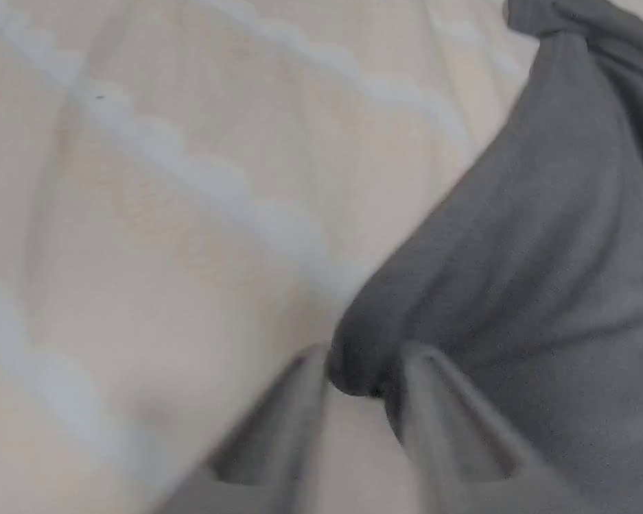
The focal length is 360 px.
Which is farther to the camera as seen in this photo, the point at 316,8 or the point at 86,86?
the point at 316,8

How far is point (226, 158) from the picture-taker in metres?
0.116

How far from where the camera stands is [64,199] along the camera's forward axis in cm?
10.3

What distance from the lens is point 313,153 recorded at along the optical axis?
12.1cm

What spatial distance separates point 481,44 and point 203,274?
17.4cm

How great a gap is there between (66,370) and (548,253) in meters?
0.153

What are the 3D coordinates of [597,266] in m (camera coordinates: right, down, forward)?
(0.100, 0.009, 0.110)

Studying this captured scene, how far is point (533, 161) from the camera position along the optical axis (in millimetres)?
117

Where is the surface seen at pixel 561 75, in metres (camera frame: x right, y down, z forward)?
(0.120, -0.085, 0.137)

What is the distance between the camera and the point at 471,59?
0.149m

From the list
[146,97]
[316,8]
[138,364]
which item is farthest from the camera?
[316,8]

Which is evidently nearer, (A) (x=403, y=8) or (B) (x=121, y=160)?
(B) (x=121, y=160)

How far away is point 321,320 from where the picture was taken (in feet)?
0.347

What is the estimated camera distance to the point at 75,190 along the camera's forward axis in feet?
0.342

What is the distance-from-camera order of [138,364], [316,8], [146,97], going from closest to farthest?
[138,364] < [146,97] < [316,8]

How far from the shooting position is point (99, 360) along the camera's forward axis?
9.3 centimetres

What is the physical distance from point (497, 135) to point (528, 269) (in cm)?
6.0

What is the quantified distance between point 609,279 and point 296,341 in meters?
0.114

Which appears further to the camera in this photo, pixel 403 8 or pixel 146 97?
pixel 403 8

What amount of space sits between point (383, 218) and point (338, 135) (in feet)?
0.117

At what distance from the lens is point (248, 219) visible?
11.1 cm

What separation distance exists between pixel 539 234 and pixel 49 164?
0.170 metres

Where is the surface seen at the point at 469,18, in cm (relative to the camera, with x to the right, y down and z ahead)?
(8.4, -13.3, 16.1)
